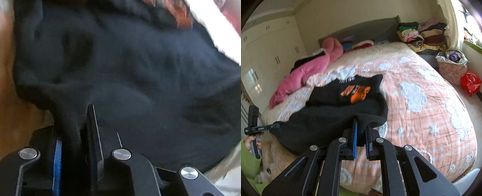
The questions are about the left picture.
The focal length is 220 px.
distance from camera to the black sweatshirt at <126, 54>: 25.5 cm.
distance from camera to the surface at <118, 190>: 7.1 cm.
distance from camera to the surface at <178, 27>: 38.6 cm.
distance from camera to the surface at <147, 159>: 8.1 cm.
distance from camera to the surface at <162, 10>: 37.5 cm.
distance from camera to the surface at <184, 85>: 30.3 cm.
